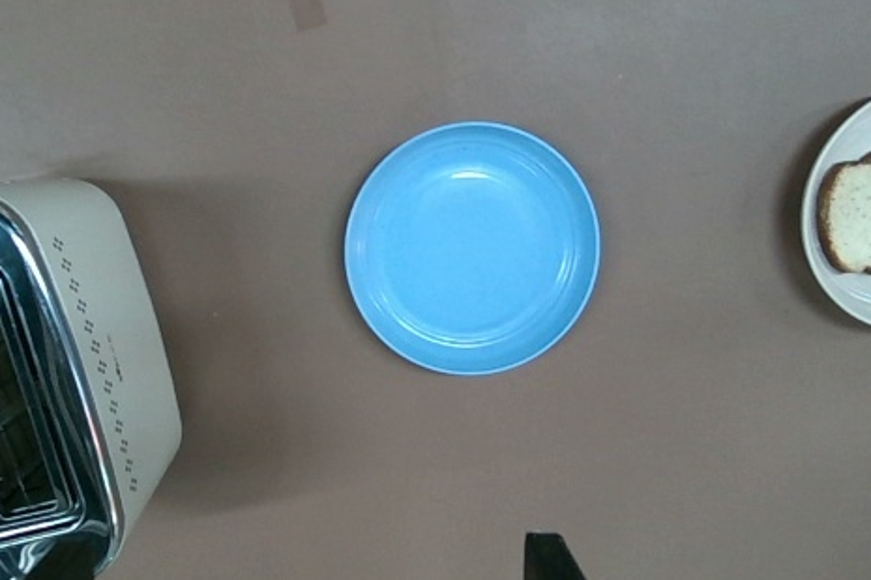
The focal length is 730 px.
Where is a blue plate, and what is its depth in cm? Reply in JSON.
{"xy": [472, 231], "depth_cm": 57.6}
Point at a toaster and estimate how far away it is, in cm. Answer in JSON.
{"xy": [10, 285], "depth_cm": 39.9}
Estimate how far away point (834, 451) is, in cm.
62.2
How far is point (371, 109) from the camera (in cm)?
56.5
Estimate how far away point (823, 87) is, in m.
0.570
